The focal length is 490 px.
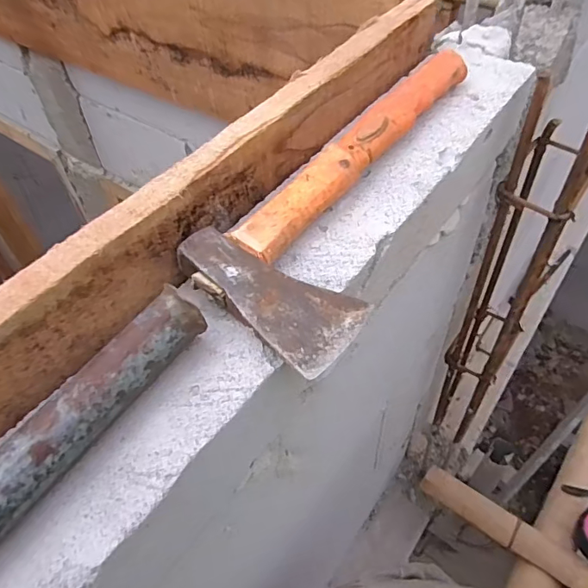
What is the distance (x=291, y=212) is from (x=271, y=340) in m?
0.075

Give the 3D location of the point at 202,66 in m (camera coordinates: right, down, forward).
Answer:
(-0.104, -0.259, 0.554)

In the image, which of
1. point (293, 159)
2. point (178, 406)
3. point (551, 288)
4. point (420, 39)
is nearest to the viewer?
point (178, 406)

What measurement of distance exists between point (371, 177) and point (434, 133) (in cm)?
6.3

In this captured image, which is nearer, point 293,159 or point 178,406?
point 178,406

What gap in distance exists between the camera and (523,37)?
1.314 feet

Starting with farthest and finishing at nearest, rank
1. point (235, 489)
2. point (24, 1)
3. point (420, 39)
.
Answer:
point (24, 1) > point (420, 39) > point (235, 489)

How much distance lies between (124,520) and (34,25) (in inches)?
31.28

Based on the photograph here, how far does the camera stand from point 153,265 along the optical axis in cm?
23.7

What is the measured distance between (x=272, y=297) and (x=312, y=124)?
0.131 meters

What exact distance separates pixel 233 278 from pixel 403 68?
0.237 m

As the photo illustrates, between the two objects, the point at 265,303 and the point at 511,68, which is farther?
the point at 511,68

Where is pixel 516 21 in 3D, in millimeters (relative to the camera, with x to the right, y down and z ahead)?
(170, -209, 372)

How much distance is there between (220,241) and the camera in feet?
0.782

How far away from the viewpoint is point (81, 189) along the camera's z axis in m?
1.056

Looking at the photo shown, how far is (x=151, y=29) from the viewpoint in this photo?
56.3 centimetres

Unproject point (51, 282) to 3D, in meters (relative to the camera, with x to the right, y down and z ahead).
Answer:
(-0.097, -0.005, 0.195)

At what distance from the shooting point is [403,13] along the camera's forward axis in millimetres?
347

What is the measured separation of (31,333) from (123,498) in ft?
0.248

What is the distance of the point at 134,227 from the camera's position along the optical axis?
21.8 centimetres

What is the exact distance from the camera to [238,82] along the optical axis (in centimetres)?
53.4

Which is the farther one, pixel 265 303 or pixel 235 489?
pixel 235 489

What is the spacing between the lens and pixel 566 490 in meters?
0.712
